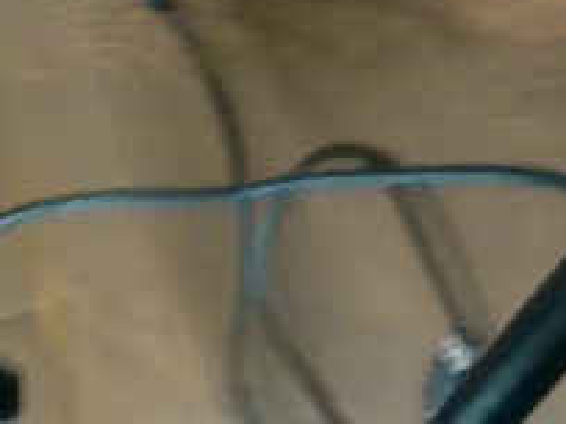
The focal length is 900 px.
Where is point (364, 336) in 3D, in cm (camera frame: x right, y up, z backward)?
(3.7, -5.6, -39.4)

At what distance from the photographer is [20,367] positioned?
1034 millimetres

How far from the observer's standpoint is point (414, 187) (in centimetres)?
33.4

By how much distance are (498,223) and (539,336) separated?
0.741 ft

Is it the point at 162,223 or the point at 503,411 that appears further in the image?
the point at 162,223

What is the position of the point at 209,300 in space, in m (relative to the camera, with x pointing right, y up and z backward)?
(-0.044, -0.056, -0.556)

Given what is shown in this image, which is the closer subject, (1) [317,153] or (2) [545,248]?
(2) [545,248]

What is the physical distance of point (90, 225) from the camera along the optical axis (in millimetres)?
767

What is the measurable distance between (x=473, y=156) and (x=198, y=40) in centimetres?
21.8

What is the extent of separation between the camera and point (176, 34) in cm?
50.3

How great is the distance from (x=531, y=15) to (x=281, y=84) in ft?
0.532

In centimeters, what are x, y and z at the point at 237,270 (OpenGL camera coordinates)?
(-2.5, -3.4, -50.8)

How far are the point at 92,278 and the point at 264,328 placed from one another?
35.3cm

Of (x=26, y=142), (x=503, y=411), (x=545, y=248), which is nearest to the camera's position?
(x=503, y=411)

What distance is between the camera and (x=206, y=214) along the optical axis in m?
0.527

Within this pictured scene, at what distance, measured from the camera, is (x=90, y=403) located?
0.962m

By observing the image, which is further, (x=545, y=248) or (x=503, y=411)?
(x=545, y=248)

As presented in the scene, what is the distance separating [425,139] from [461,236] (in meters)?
0.037

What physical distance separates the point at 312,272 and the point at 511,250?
5.76 inches

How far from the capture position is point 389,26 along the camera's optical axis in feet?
1.066

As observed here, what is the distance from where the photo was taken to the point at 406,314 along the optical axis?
14.13 inches

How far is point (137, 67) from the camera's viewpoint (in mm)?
571

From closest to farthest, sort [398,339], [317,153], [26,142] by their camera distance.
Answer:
1. [398,339]
2. [317,153]
3. [26,142]
